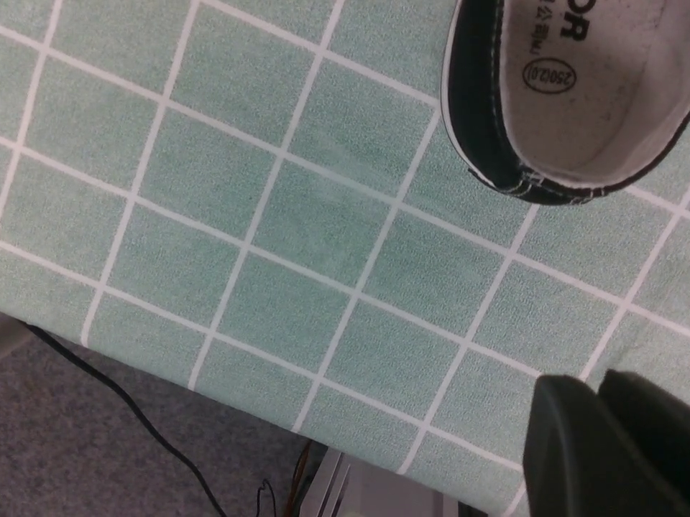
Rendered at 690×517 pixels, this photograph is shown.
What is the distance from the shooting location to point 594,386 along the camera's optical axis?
0.859 feet

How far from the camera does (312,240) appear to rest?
0.849 ft

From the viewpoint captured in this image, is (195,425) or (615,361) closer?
(615,361)

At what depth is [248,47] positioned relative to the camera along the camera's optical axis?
247 millimetres

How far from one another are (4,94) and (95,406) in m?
1.00

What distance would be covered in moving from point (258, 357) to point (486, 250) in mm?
103

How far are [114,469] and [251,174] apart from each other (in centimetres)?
109.4

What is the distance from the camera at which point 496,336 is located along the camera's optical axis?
0.26 metres

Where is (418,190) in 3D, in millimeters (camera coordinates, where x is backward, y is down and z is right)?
(-253, -26, 29)

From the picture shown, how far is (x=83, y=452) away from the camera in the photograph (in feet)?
3.89

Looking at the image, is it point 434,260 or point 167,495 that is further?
point 167,495

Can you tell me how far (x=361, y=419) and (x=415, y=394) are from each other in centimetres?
2.5

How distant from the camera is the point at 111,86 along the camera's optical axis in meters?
0.25

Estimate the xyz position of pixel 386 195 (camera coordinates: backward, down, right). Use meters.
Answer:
(-0.254, -0.025, 0.016)

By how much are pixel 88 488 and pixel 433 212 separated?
3.819 feet

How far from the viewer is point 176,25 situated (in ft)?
0.81

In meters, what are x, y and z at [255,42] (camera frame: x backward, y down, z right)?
(-0.246, -0.082, -0.034)

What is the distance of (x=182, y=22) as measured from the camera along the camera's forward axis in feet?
0.81

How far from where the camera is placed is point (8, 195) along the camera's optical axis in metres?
0.26

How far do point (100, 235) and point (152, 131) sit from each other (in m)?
0.05

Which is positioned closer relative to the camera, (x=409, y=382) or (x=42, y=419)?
(x=409, y=382)
